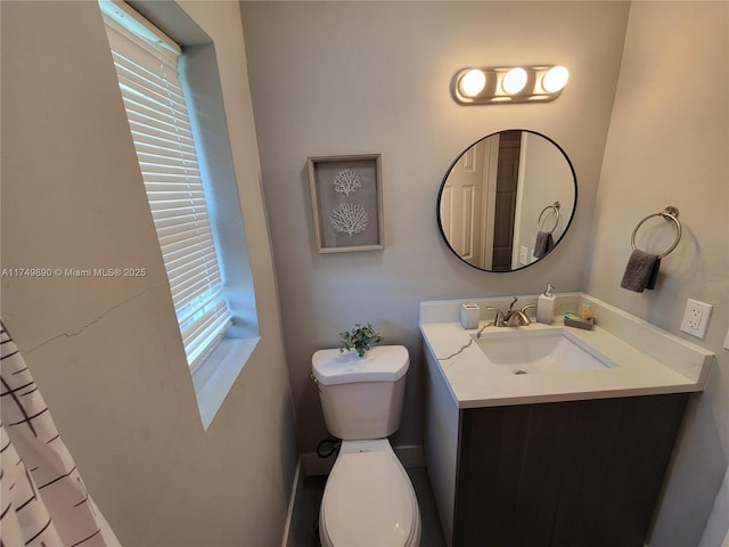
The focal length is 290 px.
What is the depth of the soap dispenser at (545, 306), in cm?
140.5
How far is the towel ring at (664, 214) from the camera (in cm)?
101.7
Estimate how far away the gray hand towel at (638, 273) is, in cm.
107.5
